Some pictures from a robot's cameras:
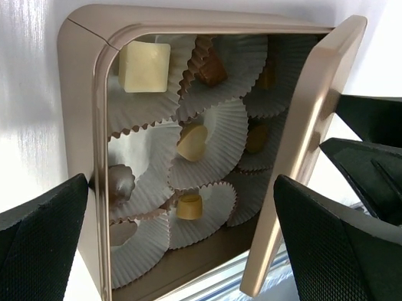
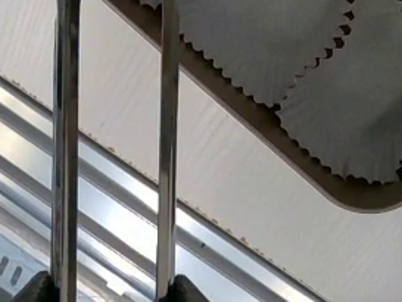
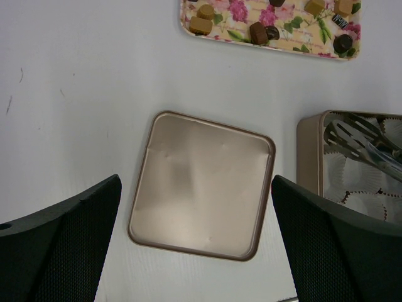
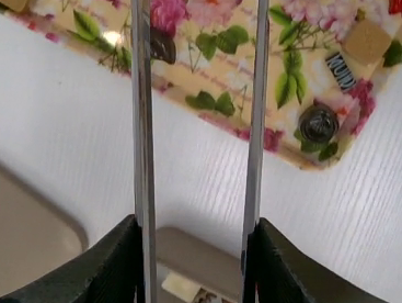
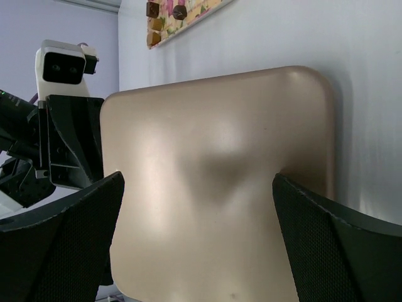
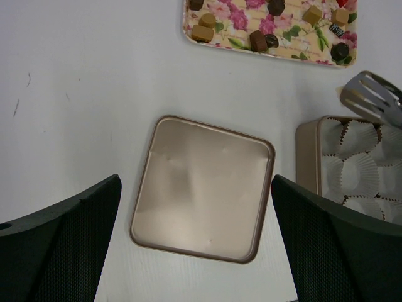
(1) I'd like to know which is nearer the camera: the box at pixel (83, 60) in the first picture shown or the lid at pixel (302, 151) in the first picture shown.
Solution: the box
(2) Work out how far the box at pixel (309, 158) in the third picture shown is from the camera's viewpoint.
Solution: roughly 354 mm
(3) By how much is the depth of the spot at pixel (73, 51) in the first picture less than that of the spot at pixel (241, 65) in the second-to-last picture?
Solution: 99 mm
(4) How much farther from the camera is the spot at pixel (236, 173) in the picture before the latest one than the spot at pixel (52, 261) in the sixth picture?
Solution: 81 mm
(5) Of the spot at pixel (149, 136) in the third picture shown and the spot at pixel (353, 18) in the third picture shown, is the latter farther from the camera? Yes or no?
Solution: yes
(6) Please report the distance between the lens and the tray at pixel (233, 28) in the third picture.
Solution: roughly 372 mm
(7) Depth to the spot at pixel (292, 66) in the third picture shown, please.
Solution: roughly 391 mm
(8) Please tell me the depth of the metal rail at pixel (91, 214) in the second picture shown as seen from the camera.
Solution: roughly 323 mm
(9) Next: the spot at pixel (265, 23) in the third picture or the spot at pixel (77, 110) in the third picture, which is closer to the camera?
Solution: the spot at pixel (77, 110) in the third picture
